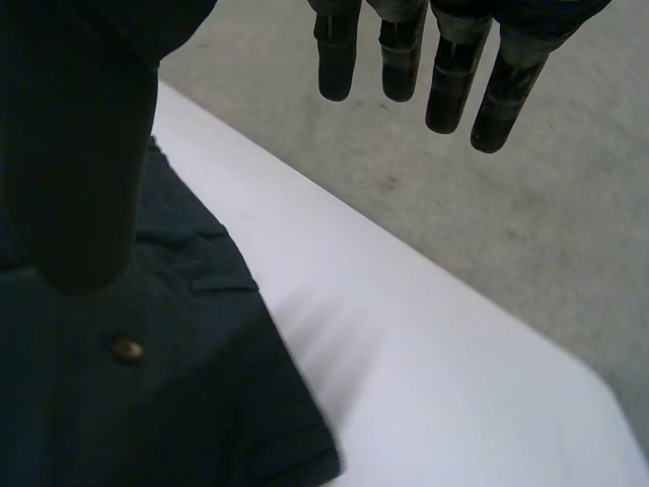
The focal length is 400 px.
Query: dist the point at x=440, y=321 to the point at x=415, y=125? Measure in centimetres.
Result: About 30.0 centimetres.
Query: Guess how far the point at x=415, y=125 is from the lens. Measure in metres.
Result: About 0.616 metres.
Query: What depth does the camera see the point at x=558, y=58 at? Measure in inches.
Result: About 20.9 inches.
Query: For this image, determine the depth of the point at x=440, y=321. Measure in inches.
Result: About 20.2 inches.
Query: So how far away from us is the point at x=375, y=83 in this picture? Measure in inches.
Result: About 24.3 inches.
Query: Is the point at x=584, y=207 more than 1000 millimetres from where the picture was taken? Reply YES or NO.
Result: NO.
